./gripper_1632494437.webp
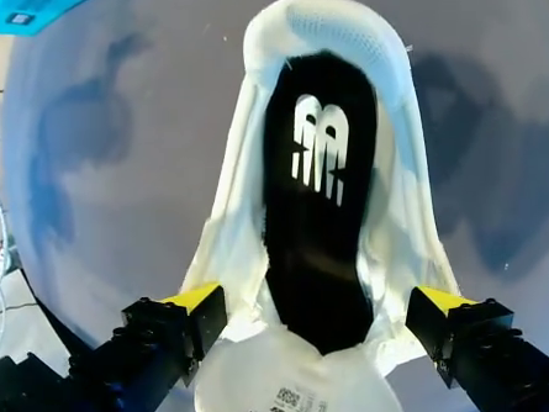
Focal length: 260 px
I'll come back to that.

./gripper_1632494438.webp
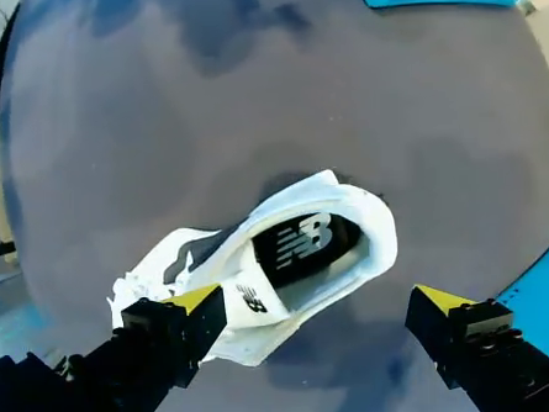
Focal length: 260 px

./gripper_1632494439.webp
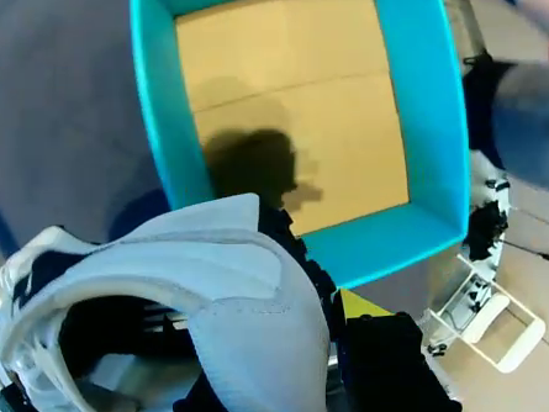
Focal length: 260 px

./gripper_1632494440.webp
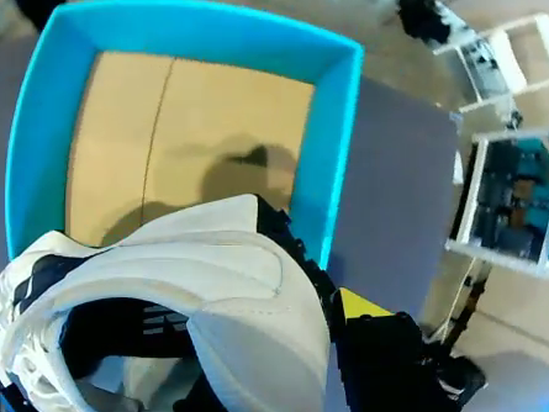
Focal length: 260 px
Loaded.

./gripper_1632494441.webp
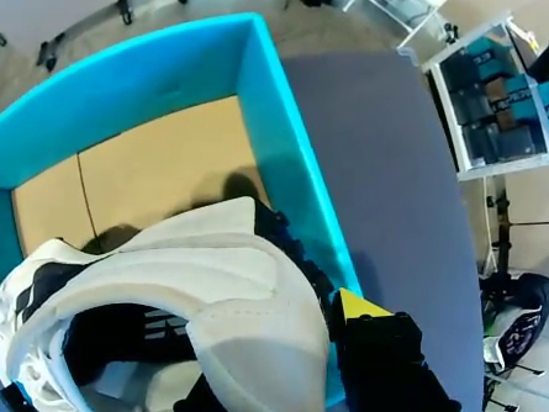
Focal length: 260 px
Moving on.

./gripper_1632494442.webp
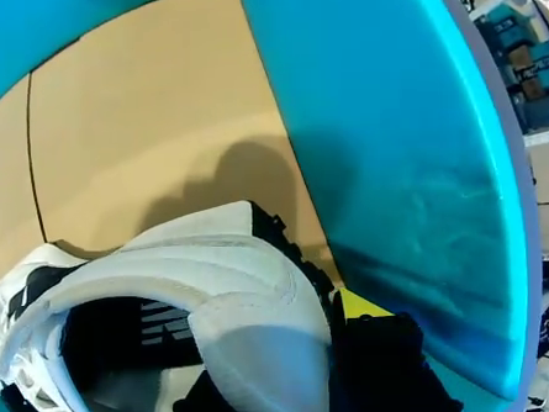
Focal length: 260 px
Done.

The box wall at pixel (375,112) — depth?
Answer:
75 mm.
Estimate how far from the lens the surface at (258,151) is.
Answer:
167 mm.
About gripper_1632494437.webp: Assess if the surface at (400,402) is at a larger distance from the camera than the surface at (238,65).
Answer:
Yes.
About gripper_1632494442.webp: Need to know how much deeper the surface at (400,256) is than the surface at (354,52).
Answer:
20 mm.
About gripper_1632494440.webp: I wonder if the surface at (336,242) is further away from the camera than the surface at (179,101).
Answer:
Yes.
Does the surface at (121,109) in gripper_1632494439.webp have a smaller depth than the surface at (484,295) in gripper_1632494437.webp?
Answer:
No.
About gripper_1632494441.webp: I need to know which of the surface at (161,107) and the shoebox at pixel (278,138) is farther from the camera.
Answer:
The surface at (161,107).
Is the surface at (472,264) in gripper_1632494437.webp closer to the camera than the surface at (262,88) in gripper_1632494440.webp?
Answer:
Yes.
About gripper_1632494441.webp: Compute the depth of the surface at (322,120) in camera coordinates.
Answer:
316 mm.
